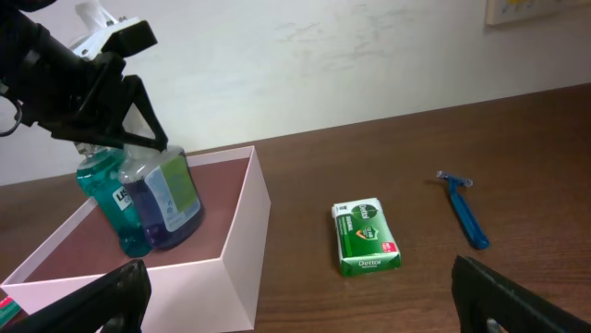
[request] If this photo were rotated 90 degrees clockwise, would the bottle at <97, 170> be below or above the green Dettol soap bar?
[reply] above
[request] If the green Dettol soap bar and the bottle at <97, 170> were both pushed rightward across the camera's view, which of the green Dettol soap bar or the bottle at <97, 170> would be in the lead?
[reply] the green Dettol soap bar
